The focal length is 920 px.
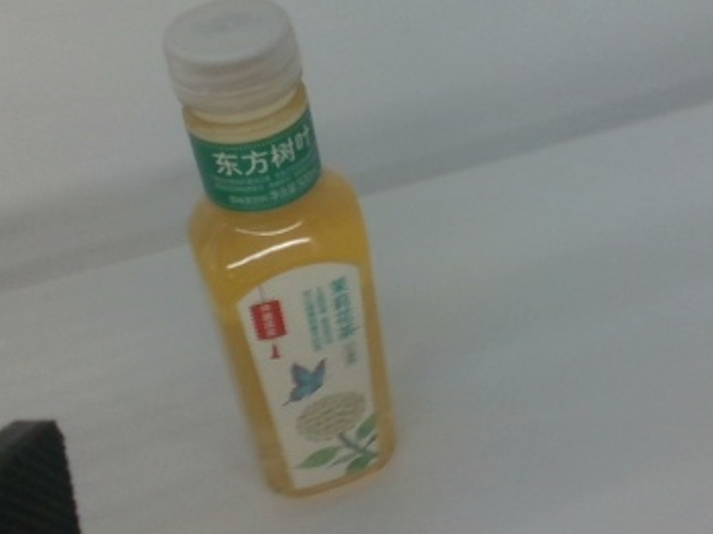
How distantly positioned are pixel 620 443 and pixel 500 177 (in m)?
0.204

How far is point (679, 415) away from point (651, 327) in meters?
0.053

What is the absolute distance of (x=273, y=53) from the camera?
271mm

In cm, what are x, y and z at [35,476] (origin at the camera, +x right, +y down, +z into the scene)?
(-3.7, 2.4, 11.1)

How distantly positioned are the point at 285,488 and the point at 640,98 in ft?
1.264

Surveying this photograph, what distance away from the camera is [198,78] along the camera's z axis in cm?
27.2

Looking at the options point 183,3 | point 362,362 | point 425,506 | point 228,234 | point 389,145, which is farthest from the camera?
point 389,145

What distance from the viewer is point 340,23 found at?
0.528 meters

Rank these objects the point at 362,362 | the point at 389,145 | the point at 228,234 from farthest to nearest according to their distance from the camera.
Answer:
the point at 389,145
the point at 362,362
the point at 228,234

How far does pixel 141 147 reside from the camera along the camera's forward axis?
0.545 meters

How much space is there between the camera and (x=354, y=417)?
36.4cm

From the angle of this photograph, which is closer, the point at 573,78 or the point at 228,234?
the point at 228,234

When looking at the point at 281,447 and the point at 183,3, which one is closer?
the point at 281,447

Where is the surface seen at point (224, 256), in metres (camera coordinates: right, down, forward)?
(-0.044, -0.003, 0.309)

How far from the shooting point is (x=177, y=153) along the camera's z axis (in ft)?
1.815

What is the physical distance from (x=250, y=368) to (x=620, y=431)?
0.564 ft

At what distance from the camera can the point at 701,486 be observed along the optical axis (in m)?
0.378

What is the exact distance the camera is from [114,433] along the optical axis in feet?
1.439

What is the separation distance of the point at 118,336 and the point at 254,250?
0.671 ft

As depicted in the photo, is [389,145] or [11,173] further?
[389,145]

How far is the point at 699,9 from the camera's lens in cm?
58.6

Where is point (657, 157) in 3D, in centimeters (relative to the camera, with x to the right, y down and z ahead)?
(18.1, -6.6, 54.4)

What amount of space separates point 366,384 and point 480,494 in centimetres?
7.8
